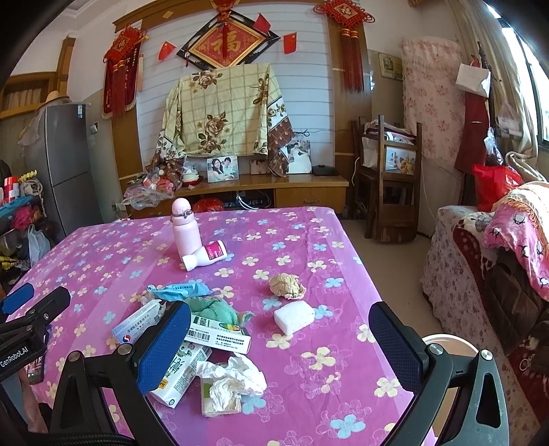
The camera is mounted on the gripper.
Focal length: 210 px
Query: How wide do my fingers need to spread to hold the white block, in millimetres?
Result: 63 millimeters
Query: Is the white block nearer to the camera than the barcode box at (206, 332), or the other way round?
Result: The barcode box
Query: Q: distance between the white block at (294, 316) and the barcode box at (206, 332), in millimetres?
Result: 140 millimeters
